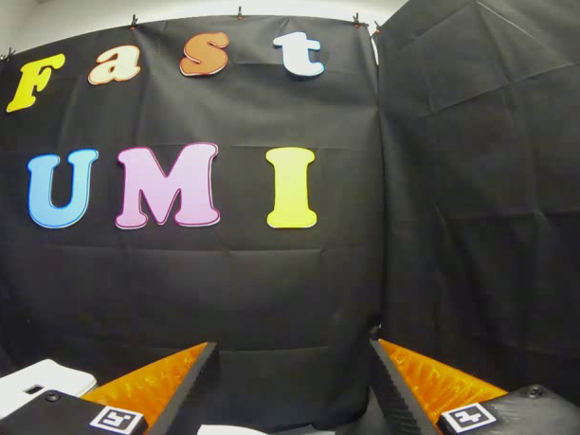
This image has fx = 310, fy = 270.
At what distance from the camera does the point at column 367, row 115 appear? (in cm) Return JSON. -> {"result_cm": 109.5}
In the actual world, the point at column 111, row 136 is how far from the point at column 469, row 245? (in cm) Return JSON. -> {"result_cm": 122.1}
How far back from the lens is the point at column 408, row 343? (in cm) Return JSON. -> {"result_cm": 87.5}
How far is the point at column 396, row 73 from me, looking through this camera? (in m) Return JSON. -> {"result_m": 1.012}
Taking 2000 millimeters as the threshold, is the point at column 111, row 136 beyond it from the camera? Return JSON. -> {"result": false}
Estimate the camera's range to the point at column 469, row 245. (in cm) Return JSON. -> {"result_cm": 72.8}
